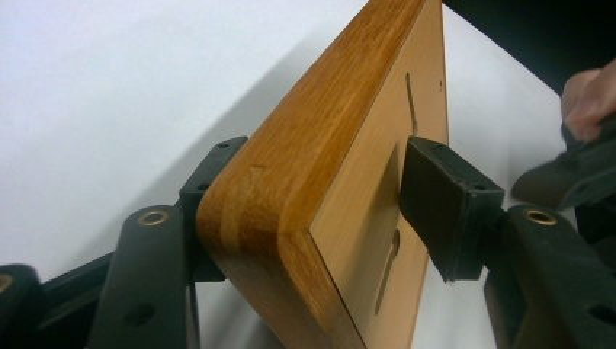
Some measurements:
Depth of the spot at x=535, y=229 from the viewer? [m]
0.066 m.
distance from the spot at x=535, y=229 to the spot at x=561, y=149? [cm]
35.4 cm.
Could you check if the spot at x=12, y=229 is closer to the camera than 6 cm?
No.
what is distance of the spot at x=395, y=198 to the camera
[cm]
10.7 cm.
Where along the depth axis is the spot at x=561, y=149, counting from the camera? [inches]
13.3 in.
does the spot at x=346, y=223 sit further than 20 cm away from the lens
No.
